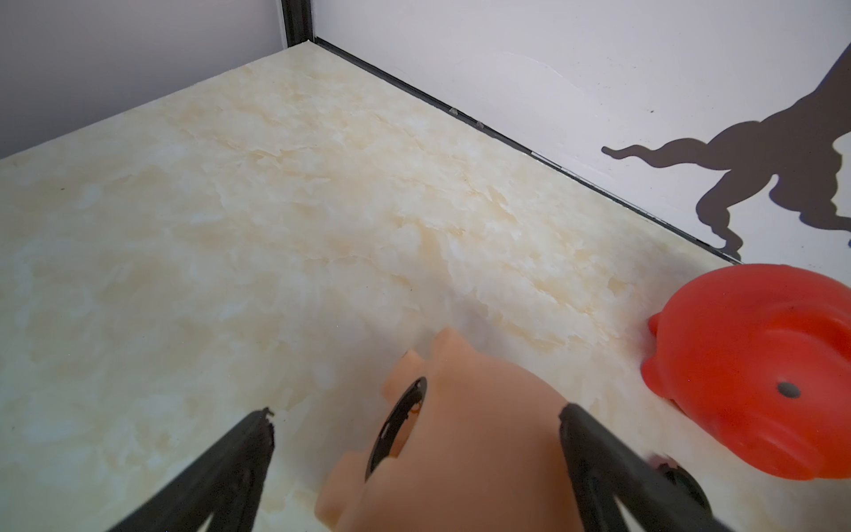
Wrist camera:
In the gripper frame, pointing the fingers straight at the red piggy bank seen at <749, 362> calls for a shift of 18 cm right and 3 cm down.
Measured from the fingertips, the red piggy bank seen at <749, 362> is 19 cm away.
